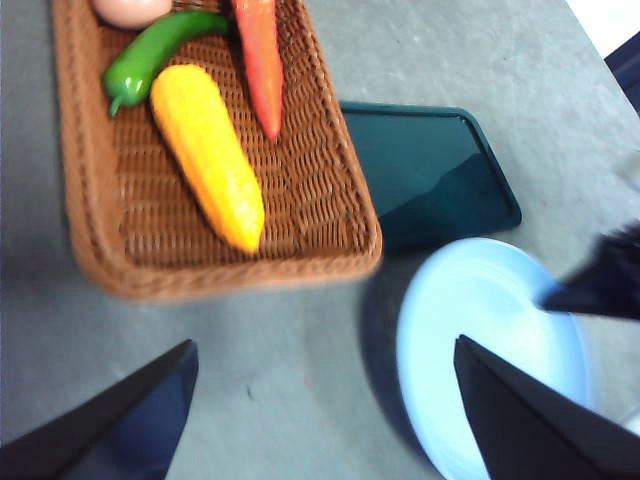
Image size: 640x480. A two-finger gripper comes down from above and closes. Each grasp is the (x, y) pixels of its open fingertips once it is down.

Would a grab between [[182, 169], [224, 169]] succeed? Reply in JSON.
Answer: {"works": false, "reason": "too_narrow"}

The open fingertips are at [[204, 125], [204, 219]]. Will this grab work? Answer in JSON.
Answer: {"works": false, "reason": "too_narrow"}

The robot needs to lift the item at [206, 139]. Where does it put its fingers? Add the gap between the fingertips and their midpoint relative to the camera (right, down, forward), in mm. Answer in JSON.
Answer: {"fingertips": [[144, 167], [255, 171]], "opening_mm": 79, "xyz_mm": [-88, -50, 324]}

